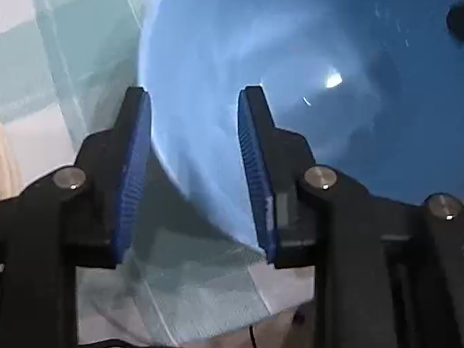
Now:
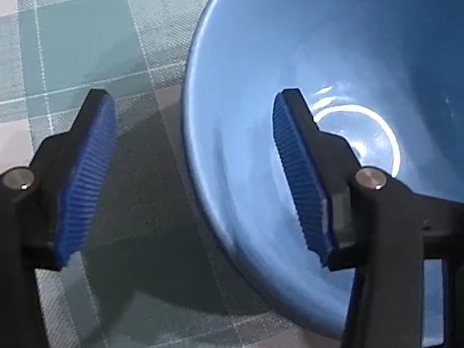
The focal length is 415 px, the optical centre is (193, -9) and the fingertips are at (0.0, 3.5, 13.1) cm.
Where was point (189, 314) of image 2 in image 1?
[201, 242]
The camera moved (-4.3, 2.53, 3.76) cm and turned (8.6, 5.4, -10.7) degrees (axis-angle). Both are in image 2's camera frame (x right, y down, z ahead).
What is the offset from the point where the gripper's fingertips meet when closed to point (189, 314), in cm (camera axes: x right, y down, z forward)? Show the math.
Same point in image 1: (201, 242)
Lens distortion: too large to triangulate
Depth ≈ 15.4 cm
Right of the camera ≈ -0.2 cm
Down from the camera ≈ 15.5 cm
Offset = (right, down, depth) - fingertips = (-0.2, 15.5, 15.4) - (0.0, 3.5, 13.1) = (-0.2, 12.0, 2.3) cm
Between the fingers? no
